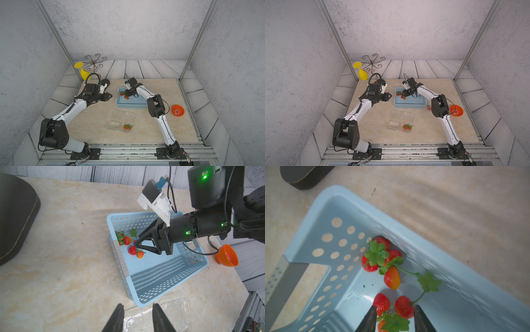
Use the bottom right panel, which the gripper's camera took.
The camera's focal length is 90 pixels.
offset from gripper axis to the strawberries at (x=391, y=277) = Left by 0.5 cm, up by 1.5 cm.
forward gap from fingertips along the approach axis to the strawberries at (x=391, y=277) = 2.2 cm.
